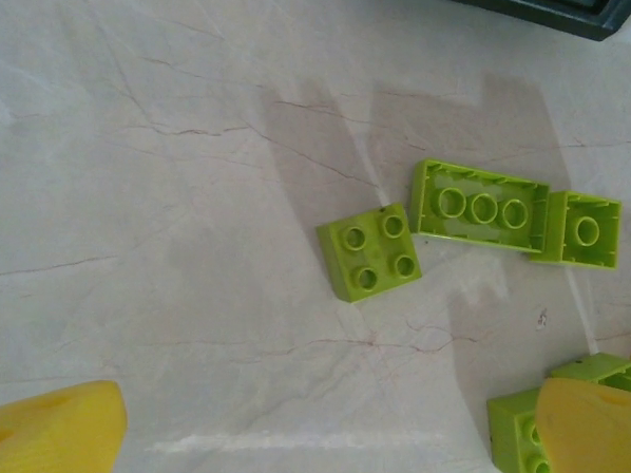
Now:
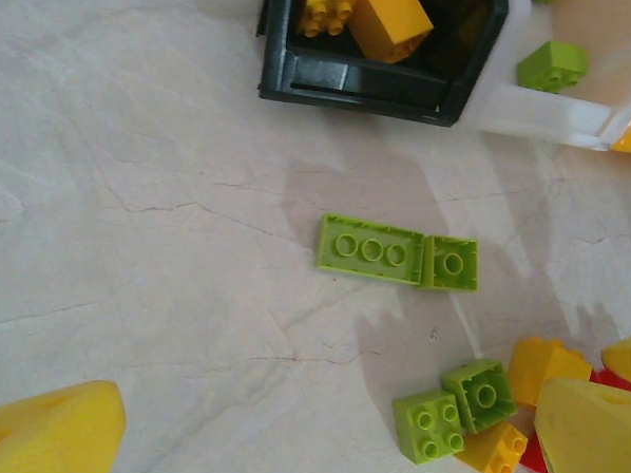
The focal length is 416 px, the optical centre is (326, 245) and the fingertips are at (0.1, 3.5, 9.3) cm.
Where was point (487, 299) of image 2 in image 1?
[610, 278]
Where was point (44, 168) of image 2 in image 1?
[43, 63]
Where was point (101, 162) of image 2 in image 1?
[123, 59]
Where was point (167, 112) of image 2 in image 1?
out of view
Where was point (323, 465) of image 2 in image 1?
out of view
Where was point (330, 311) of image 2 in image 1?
[419, 284]
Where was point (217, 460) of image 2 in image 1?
[269, 467]
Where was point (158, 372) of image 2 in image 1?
[197, 353]
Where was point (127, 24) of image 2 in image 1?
out of view
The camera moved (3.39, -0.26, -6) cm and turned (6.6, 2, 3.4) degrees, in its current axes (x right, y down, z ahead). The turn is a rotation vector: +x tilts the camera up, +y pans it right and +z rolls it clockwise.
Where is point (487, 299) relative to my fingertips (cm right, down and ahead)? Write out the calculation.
In image 1: (610, 278)
Lens distortion: small
With the camera's turn undone = (610, 278) rotated by (-6.6, -2, -3.4) degrees = (596, 309)
Parallax in x = 596 - 487 = 109 px
Pixels from centre = 596 - 326 = 270 px
Depth = (focal length * move right - pixels from centre * move ahead) / parallax = (416 * 3.39 - 270 * (-6)) / 109 = (1410.24 - (-1620)) / 109 = 3030.24 / 109 = 27.8 cm
Right of the camera = (x - centre x) * depth / focal length = (487 - 326) * 27.8 / 416 = 10.8 cm
Down from the camera = (y - centre y) * depth / focal length = (299 - 245) * 27.8 / 416 = 3.6 cm
Offset = (right, down, depth) - fingertips = (10.8, 3.6, 27.8) - (0.1, 3.5, 9.3) = (10.7, 0.1, 18.5) cm
Between the fingers? no
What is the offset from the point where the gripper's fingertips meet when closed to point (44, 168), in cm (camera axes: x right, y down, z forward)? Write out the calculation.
In image 1: (43, 63)
Lens distortion: small
With the camera's turn undone = (43, 63) rotated by (-6.6, -2, -3.4) degrees = (24, 131)
Parallax in y = 131 - 168 = -37 px
Pixels from centre = 131 - 245 = -114 px
Depth = (focal length * move down - pixels from centre * move ahead) / parallax = (416 * (-0.26) - (-114) * (-6)) / (-37) = (-108.16 - 684) / (-37) = -792.16 / (-37) = 21.4 cm
Right of the camera ≈ -14.7 cm
Down from the camera ≈ -4.0 cm
Offset = (right, down, depth) - fingertips = (-14.7, -4.0, 21.4) - (0.1, 3.5, 9.3) = (-14.8, -7.5, 12.1) cm
Between the fingers? no
